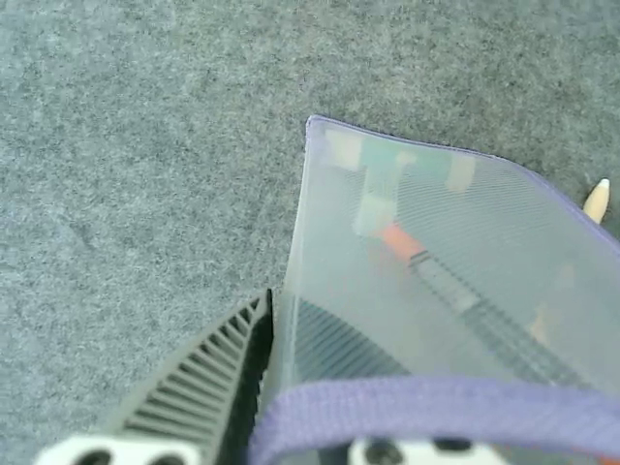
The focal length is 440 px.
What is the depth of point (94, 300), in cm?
24.6
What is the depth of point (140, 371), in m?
0.246
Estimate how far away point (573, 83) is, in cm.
26.6
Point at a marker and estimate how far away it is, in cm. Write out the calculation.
Location: (597, 202)
Edge pixels: (590, 216), (608, 180)
Size in the image = √((608 - 590)² + (216 - 180)²) = 40 px
Actual size ≈ 2.5 cm
Depth = focal length · actual size / size in the image = 440 · 2.5 / 40 = 27.5 cm
